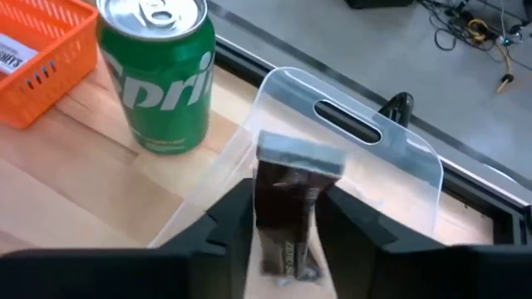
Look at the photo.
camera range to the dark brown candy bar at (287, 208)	9.9 cm
